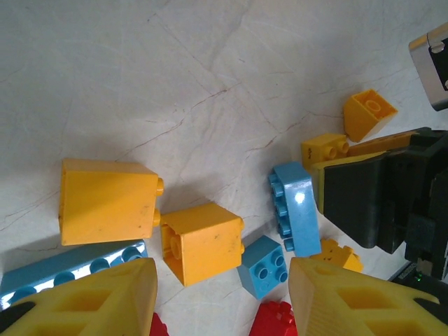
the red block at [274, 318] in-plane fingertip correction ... 0.043 metres to the right, 0.129 metres down.
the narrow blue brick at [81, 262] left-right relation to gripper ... Left.
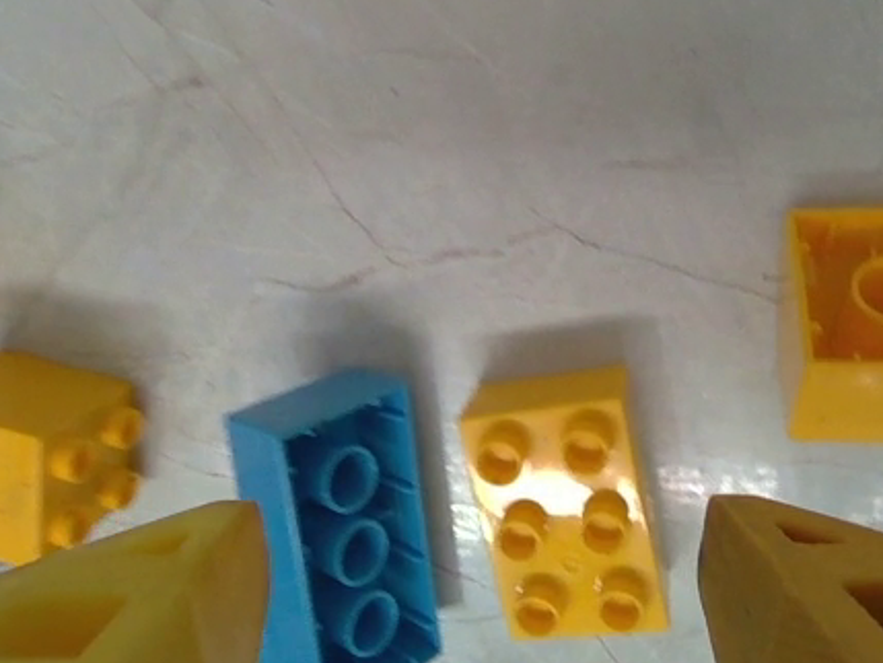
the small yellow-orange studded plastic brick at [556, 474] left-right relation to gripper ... Right.
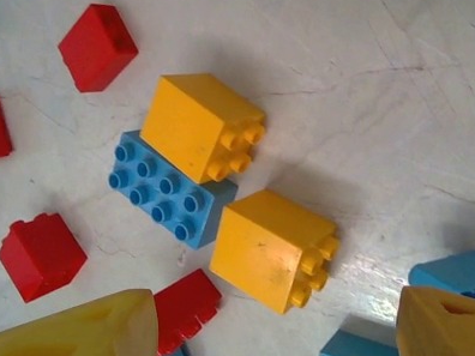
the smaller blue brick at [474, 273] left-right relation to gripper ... Right.
